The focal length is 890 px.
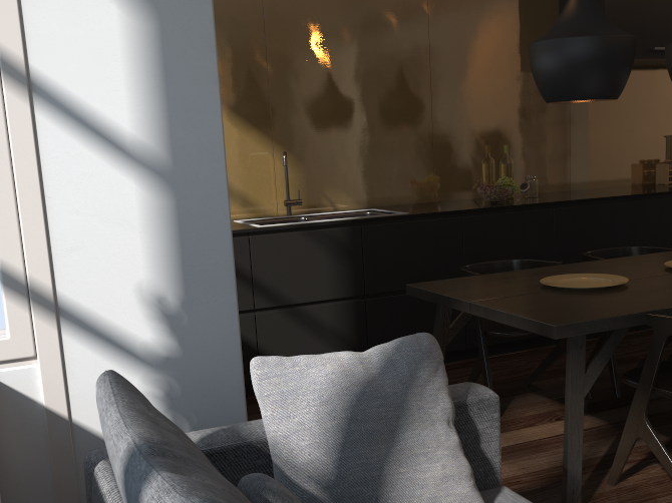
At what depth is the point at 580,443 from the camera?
9.73 ft

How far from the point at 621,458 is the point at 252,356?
83.4 inches

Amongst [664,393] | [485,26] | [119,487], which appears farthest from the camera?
[485,26]

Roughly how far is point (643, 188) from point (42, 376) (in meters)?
4.74

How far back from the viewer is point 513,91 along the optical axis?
19.4 ft

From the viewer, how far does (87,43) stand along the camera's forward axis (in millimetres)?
2166

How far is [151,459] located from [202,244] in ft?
3.41

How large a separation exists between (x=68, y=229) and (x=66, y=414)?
1.49 ft

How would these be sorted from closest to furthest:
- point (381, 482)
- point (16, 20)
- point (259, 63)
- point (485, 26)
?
point (381, 482)
point (16, 20)
point (259, 63)
point (485, 26)

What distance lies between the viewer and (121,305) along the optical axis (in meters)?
2.25

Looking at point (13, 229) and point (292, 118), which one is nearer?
point (13, 229)

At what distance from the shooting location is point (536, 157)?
19.8ft

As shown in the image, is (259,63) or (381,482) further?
(259,63)

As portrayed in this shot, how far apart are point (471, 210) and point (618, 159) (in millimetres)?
1796

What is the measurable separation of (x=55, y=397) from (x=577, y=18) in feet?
7.66

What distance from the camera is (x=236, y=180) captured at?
5.26m

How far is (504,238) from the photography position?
5.17 meters

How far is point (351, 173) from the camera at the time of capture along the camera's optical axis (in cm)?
553

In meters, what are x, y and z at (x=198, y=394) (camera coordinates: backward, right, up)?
(-2.34, -0.36, -0.38)

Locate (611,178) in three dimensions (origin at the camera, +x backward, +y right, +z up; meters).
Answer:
(-6.28, 1.97, 0.52)

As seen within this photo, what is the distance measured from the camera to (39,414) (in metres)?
2.19

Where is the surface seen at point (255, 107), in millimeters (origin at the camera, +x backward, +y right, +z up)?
(-5262, -465, 832)
